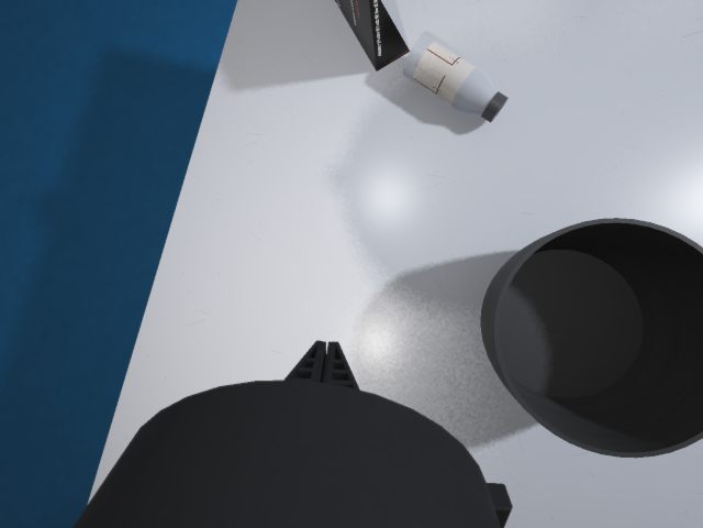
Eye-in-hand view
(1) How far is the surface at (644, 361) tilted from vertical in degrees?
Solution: Around 15 degrees
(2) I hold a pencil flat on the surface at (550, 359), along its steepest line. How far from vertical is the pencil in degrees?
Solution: Around 90 degrees
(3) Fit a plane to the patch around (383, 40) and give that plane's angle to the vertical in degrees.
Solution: Around 0 degrees
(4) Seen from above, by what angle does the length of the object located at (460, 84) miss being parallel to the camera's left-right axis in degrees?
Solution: Around 38 degrees
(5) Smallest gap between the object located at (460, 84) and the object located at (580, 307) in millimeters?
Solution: Around 147 mm
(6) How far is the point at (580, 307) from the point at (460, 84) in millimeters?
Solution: Around 280 mm
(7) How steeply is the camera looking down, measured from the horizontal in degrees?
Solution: Around 81 degrees
